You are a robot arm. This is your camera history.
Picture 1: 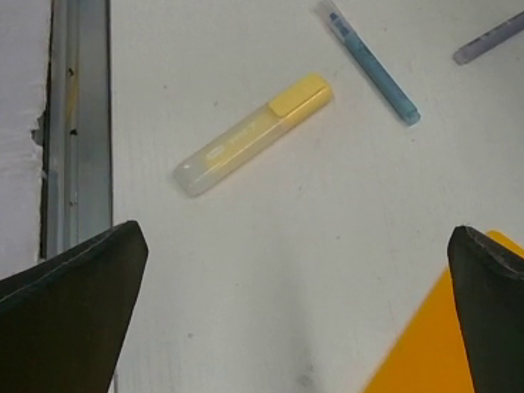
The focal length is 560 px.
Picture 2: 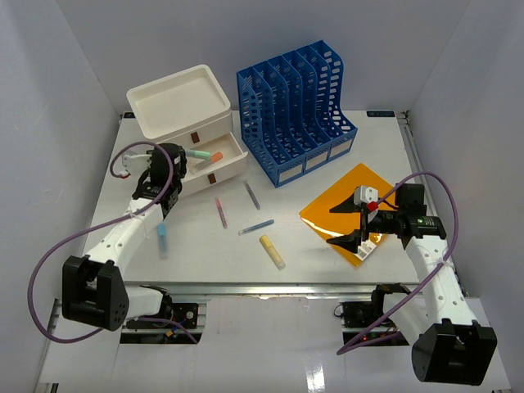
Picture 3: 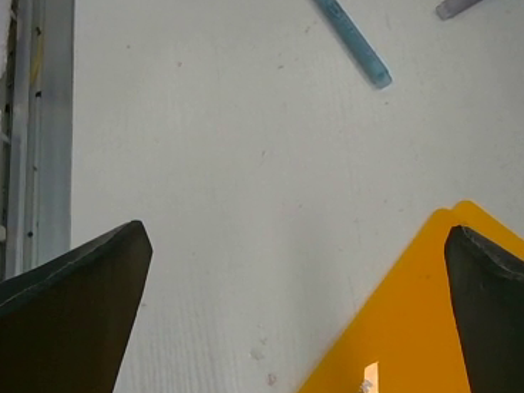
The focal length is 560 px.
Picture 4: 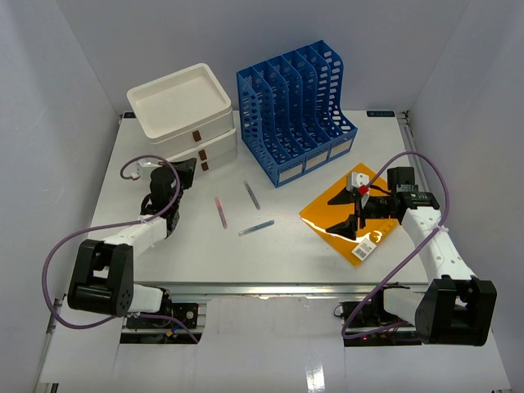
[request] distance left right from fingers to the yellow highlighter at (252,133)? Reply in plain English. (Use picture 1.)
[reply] Maybe 1.5 inches left.
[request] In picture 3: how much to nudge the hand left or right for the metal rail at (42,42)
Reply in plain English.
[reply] 7.5 inches left, roughly.
